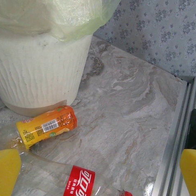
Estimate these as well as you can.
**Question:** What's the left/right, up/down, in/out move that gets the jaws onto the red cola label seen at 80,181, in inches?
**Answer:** left 1.3 / down 7.1 / forward 4.7

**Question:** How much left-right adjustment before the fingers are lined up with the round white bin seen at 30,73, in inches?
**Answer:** left 4.8

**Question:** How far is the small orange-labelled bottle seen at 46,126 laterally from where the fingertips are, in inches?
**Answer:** left 4.4

